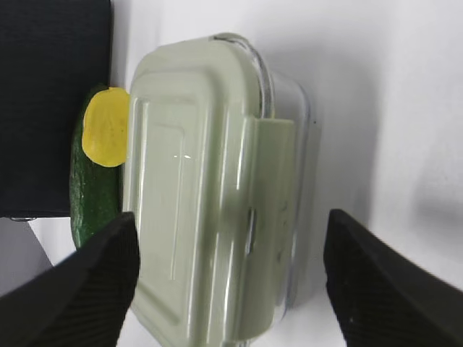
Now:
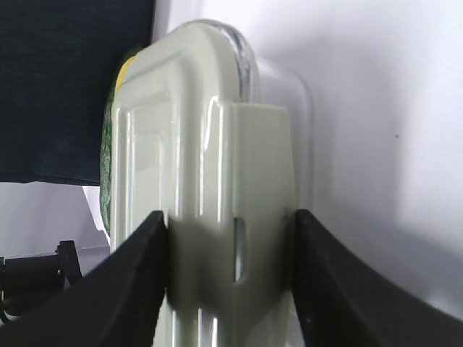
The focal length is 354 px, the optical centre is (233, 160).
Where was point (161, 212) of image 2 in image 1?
moved
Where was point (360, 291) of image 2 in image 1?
on the gripper
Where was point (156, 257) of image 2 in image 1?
on the gripper
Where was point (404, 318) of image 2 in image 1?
on the gripper
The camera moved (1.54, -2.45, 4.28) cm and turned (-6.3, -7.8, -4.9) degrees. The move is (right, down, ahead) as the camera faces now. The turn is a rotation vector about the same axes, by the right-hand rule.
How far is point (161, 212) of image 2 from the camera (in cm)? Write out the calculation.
Match in image 1: it moved, so can't triangulate
Depth by eye ≈ 11.7 cm
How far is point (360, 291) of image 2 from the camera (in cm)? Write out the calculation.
Match in image 1: it moves with the camera, so can't triangulate
Depth by eye ≈ 7.3 cm
